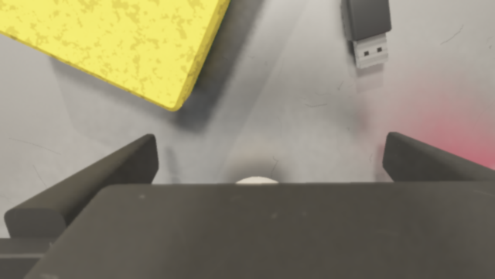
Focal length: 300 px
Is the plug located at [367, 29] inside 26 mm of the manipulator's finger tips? No
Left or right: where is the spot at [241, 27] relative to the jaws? Left
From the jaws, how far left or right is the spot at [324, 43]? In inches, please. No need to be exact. Right by 1 in
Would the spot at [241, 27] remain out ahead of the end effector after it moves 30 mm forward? No
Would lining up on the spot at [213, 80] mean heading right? No
